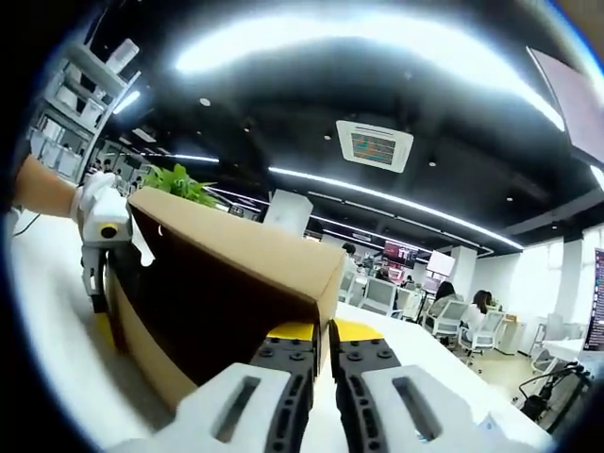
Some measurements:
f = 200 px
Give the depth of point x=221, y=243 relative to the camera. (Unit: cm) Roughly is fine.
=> 10 centimeters
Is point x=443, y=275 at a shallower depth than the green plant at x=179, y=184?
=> no
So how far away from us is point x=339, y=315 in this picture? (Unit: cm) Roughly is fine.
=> 66 centimeters
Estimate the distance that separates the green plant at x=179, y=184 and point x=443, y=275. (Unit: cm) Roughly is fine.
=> 369 centimeters
